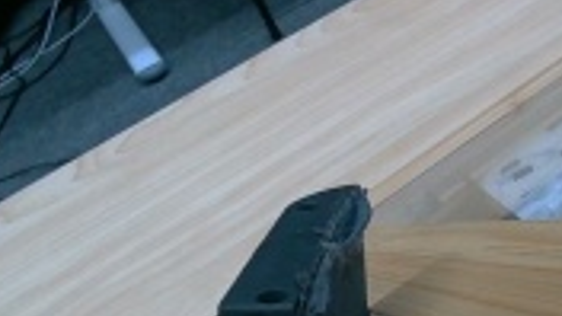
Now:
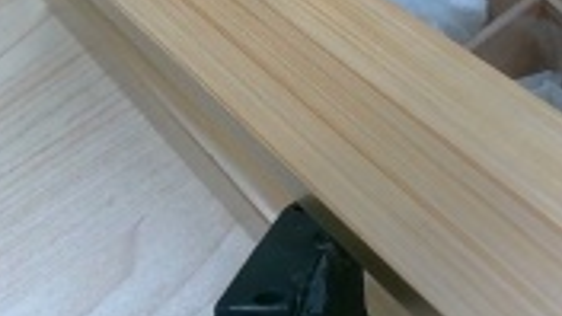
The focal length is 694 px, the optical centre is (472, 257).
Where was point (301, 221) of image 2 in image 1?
on the gripper
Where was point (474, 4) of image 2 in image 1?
out of view
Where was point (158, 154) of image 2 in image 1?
out of view
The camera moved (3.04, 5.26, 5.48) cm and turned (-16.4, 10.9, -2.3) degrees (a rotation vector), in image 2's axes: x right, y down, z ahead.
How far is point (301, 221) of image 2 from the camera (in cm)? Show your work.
Match in image 1: it moves with the camera, so can't triangulate
Depth ≈ 9.6 cm
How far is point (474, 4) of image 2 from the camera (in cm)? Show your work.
Match in image 1: out of view, so can't triangulate
Depth ≈ 16.3 cm
